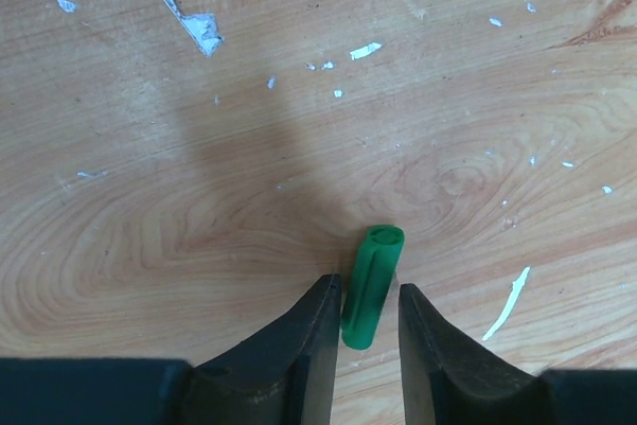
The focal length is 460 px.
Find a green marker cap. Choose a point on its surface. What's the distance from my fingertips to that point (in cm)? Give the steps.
Where the fingertips would meet: pixel (367, 291), depth ≈ 14.9 cm
Green marker cap: pixel (372, 284), depth ≈ 14.5 cm
Forward = object depth - fingertip depth = 14.5 - 14.9 = -0.4 cm
Right of the fingertips ≈ 0.2 cm
Down from the fingertips ≈ -0.3 cm
Total distance = sqrt(forward^2 + right^2 + down^2) = sqrt((-0.4)^2 + 0.2^2 + (-0.3)^2) = 0.5 cm
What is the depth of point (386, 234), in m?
0.143
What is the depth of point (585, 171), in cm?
15.6
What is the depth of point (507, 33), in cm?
12.9
